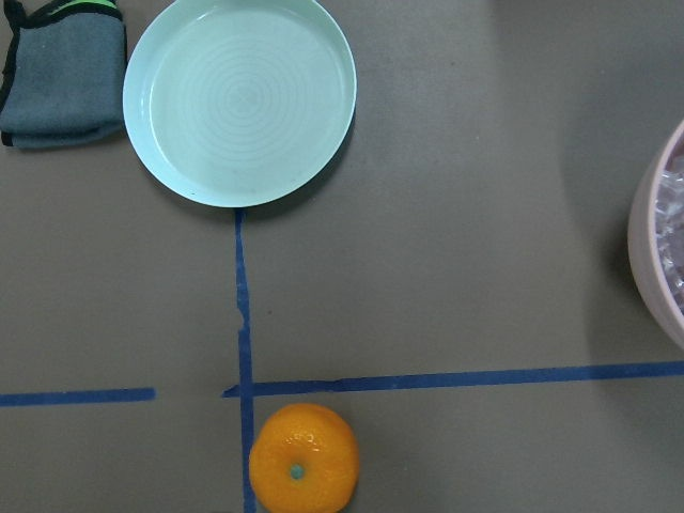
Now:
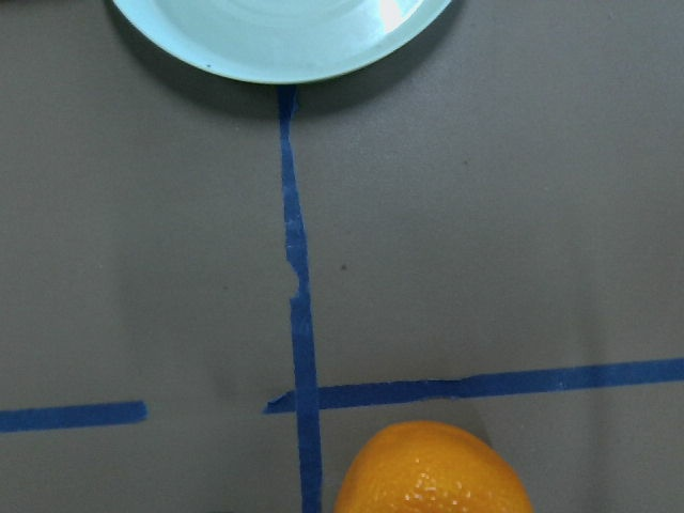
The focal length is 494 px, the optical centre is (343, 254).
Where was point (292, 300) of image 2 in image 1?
[239, 331]
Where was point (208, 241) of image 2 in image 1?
[193, 295]
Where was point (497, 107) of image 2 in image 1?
[364, 217]
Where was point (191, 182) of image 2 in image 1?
[184, 260]
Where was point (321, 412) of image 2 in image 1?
[254, 397]
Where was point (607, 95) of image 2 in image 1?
[430, 211]
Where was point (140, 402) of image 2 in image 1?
[152, 388]
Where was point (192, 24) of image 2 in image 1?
[186, 166]
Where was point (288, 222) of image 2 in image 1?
[238, 285]
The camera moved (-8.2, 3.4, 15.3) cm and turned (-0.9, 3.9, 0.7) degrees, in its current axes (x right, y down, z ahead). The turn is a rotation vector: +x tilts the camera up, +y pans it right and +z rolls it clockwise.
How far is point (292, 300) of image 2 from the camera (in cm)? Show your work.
In image 1: (239, 331)
Lens distortion: small
Corrected for the turn = (239, 331) rotated by (0.9, -3.9, -0.7) degrees = (205, 326)
Parallax in x = 205 − 292 = -87 px
Pixels from centre = 205 − 343 = -138 px
Depth = (focal length × move right − pixels from centre × move ahead) / parallax = (494 × (-8.2) − (-138) × 15.3) / (-87) = (-4050.8 − (-2111.4)) / (-87) = -1939.4 / (-87) = 22.3 cm
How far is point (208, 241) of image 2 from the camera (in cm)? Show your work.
In image 1: (193, 295)
Lens distortion: small
Corrected for the turn = (193, 295) rotated by (0.9, -3.9, -0.7) degrees = (156, 290)
Parallax in x = 156 − 208 = -52 px
Pixels from centre = 156 − 343 = -187 px
Depth = (focal length × move right − pixels from centre × move ahead) / parallax = (494 × (-8.2) − (-187) × 15.3) / (-52) = (-4050.8 − (-2861.1)) / (-52) = -1189.7 / (-52) = 22.9 cm
